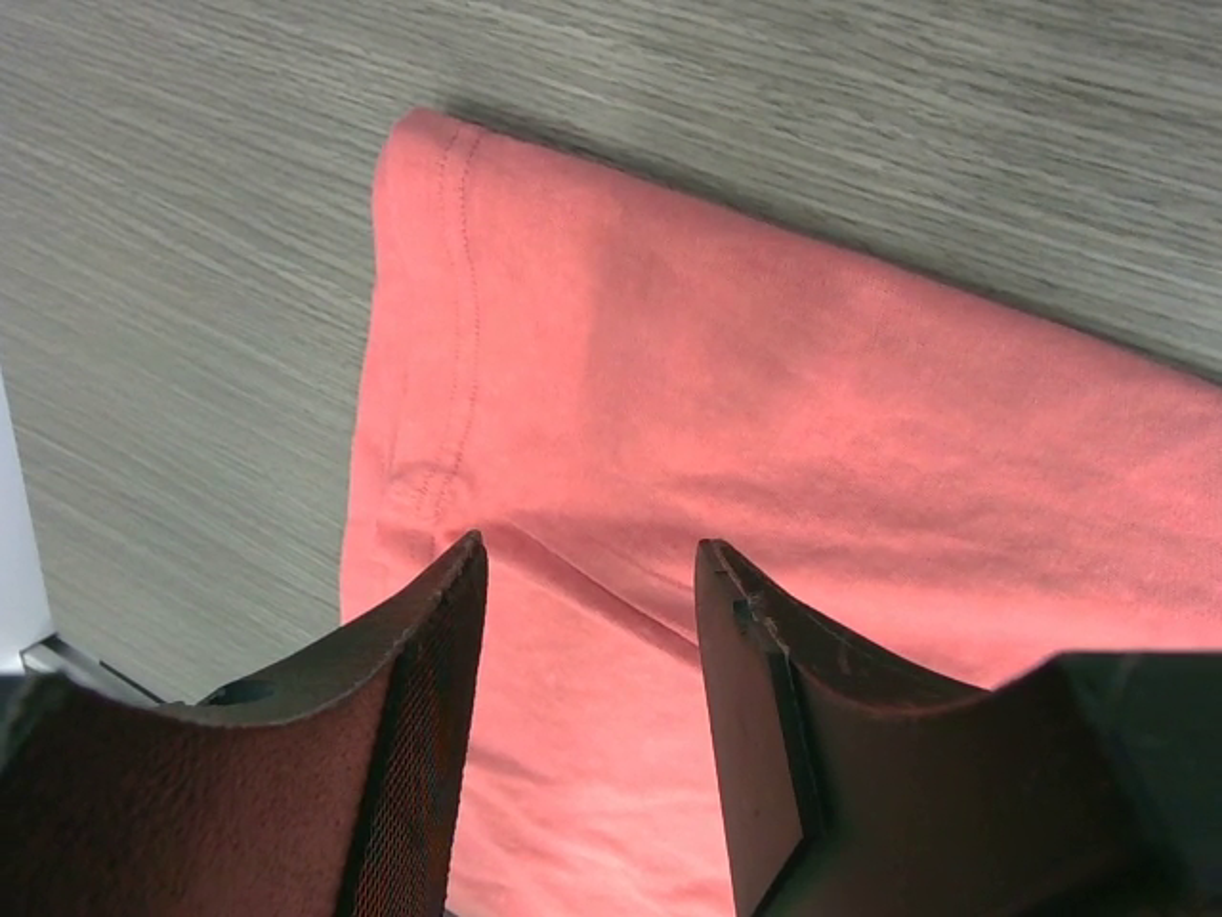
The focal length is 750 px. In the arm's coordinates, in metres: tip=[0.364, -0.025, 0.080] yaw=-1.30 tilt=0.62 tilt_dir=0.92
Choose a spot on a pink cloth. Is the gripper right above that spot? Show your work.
Pink cloth: at (621, 371)
Where the gripper would land: (693, 441)
Error right in the picture ≈ -0.021 m
Error up in the picture ≈ 0.018 m
Picture right, in the arm's axes = (cos(yaw), sin(yaw)) = (cos(-1.30), sin(-1.30)) = (0.267, -0.964)
Picture up, in the arm's axes = (-sin(yaw), cos(yaw)) = (0.964, 0.267)
Move = error right × picture right + error up × picture up = -0.021 × (0.267, -0.964) + 0.018 × (0.964, 0.267) = (0.012, 0.025) m
Target = tip + move = (0.364, -0.025) + (0.012, 0.025) = (0.376, 0.000) m
Distance to move = √(0.012² + 0.025²) = 0.028 m
Lined up (within 0.02 m)? 0.028 ≥ 0.02, so no
